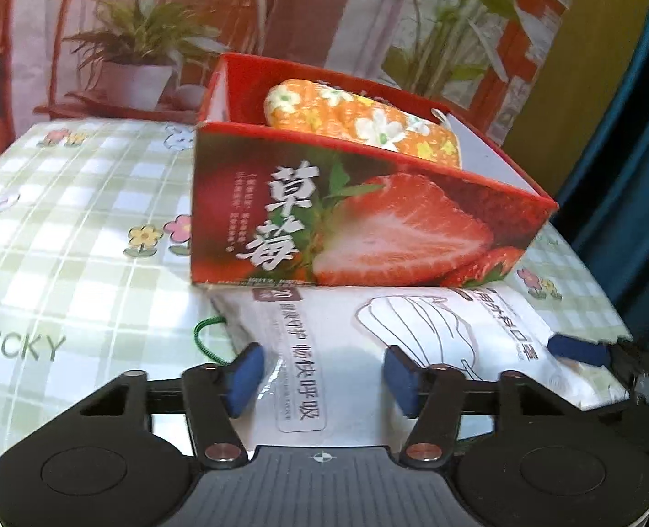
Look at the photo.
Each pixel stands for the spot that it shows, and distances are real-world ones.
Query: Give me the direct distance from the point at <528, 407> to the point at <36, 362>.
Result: about 261 mm
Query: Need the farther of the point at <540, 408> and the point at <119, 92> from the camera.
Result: the point at <119, 92>
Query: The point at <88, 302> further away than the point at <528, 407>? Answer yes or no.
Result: yes
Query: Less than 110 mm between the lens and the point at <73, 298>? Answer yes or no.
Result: no
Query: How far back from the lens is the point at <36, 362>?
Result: about 158 mm
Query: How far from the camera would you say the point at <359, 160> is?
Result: about 199 mm
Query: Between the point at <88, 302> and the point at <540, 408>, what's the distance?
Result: about 266 mm
